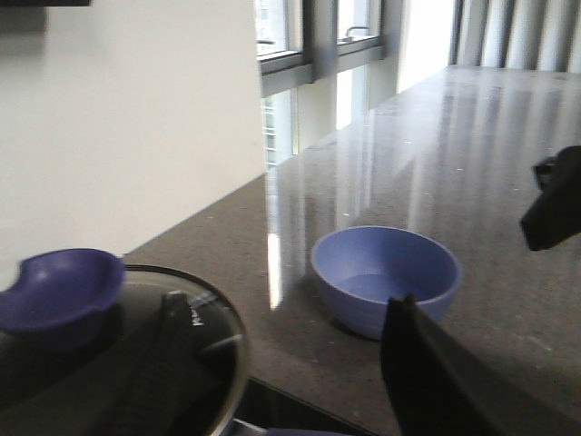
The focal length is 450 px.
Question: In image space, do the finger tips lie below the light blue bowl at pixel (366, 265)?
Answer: Yes.

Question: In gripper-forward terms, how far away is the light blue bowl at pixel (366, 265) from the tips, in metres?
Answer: Looks like 0.371 metres.

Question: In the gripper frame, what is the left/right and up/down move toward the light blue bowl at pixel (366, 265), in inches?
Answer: Move the gripper 3.7 inches right and 7.4 inches down.

